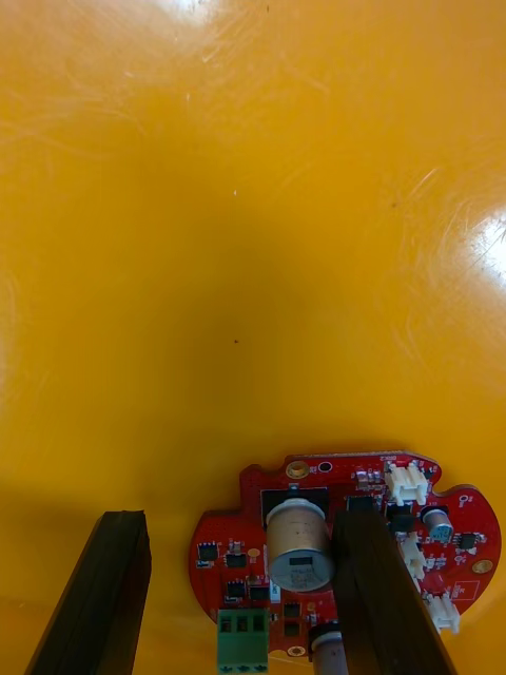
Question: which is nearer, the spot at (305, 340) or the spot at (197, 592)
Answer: Looks like the spot at (305, 340).

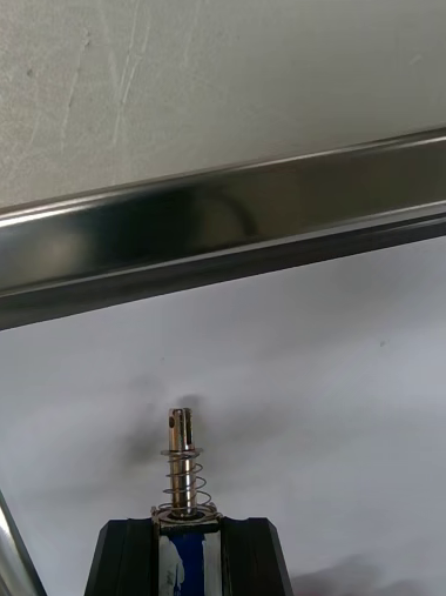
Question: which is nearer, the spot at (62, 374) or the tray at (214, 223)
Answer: Looks like the tray at (214, 223).

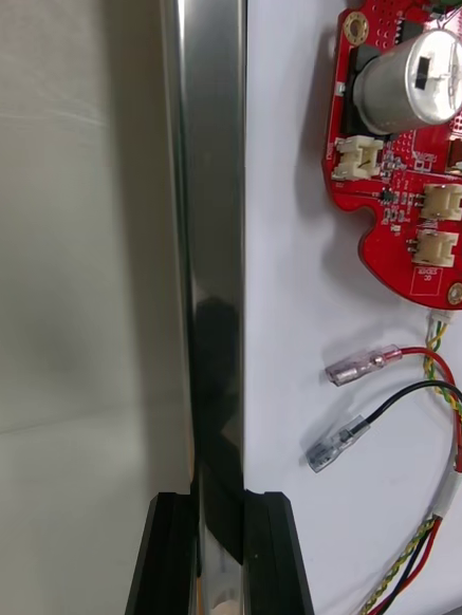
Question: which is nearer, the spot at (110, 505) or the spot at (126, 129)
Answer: Looks like the spot at (126, 129).

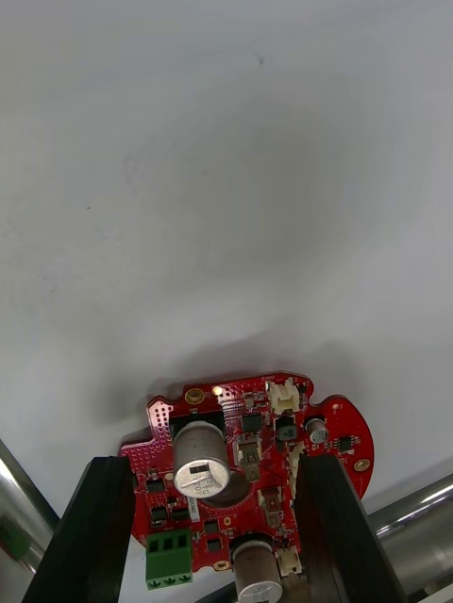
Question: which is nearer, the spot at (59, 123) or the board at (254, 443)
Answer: Looks like the spot at (59, 123).

